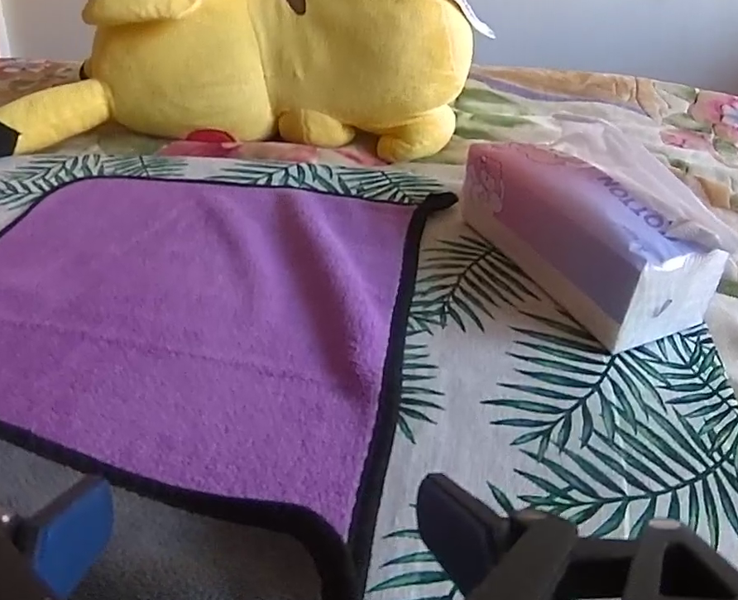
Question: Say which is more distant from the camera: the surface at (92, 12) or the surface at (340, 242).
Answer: The surface at (92, 12)

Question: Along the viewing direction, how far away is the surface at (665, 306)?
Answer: Approx. 30.2 centimetres

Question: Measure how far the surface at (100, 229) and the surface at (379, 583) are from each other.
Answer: Approx. 29.6 centimetres

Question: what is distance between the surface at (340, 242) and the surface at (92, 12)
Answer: Approx. 36.7 centimetres

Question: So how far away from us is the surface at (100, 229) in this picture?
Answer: Approx. 37.6 centimetres

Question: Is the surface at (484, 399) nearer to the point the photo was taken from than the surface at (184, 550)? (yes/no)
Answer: No

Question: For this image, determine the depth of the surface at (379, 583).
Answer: Approx. 19.2 centimetres

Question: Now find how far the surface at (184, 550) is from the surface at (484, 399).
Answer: Approx. 14.9 centimetres

